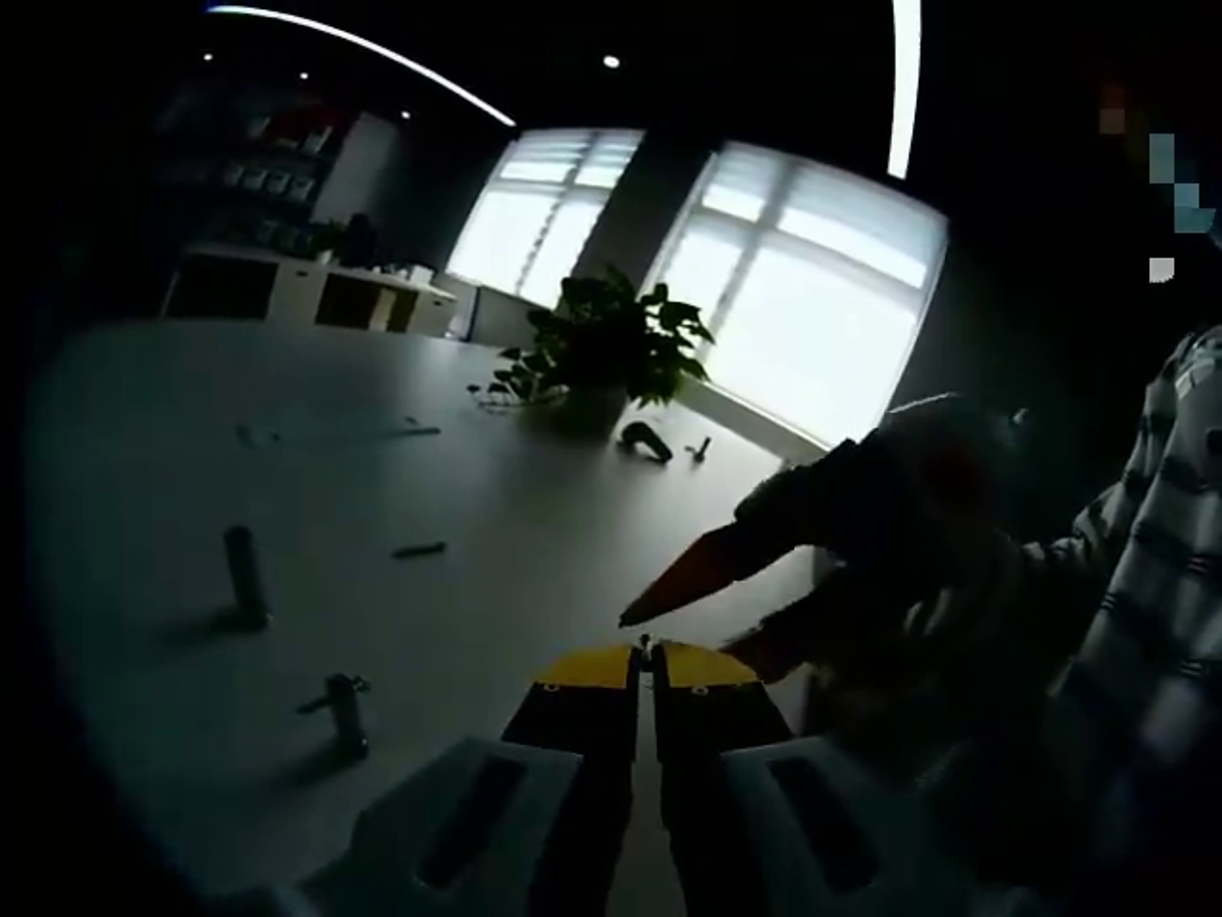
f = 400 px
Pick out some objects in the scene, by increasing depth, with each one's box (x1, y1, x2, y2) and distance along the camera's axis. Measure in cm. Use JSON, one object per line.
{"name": "dark cylindrical part", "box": [327, 674, 369, 758], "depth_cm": 11.5}
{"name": "green potted plant", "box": [487, 266, 714, 432], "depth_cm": 82.1}
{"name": "white cabinet", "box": [407, 292, 454, 338], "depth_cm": 273.0}

